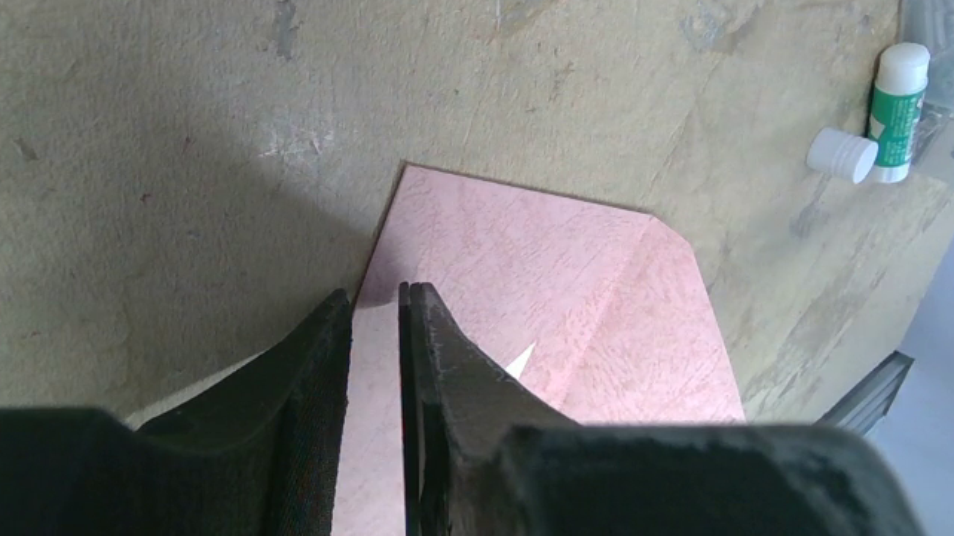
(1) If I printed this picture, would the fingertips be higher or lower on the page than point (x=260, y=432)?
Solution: higher
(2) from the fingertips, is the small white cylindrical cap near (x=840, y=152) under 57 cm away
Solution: yes
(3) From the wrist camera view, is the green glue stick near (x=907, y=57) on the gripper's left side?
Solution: no
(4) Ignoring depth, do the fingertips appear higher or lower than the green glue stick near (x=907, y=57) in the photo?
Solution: lower
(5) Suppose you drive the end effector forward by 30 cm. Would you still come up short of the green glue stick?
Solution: no
